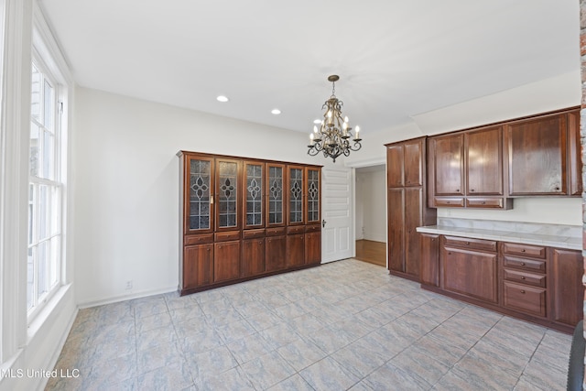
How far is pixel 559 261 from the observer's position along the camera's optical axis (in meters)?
2.59

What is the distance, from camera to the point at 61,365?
2.04m

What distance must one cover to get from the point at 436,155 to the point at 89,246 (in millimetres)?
5190

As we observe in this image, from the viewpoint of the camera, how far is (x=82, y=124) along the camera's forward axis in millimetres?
3135

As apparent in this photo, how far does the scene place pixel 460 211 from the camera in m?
3.98

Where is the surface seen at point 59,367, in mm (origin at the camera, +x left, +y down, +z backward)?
(1961, 1443, -2020)

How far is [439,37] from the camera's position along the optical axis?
2.13 m

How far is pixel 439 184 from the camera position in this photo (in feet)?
12.6

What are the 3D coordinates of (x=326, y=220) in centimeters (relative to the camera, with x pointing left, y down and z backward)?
(-73, 54, -529)

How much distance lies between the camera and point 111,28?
205 centimetres

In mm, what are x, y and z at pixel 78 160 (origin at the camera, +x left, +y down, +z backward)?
(2769, -449, -3107)

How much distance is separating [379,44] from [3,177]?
9.35ft

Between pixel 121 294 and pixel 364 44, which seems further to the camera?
pixel 121 294

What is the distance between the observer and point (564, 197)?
281 cm

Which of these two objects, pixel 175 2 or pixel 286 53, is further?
pixel 286 53

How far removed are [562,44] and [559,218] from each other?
2.05 metres

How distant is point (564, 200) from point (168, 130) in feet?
17.8

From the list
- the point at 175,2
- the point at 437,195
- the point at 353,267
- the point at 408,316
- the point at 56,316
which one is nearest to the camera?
the point at 175,2

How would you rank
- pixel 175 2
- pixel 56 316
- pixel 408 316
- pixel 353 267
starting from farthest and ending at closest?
pixel 353 267
pixel 408 316
pixel 56 316
pixel 175 2

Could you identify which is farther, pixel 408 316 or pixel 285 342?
pixel 408 316

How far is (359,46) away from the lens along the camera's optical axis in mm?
2279

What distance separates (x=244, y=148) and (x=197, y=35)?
93.5 inches

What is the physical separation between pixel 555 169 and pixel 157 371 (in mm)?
4582
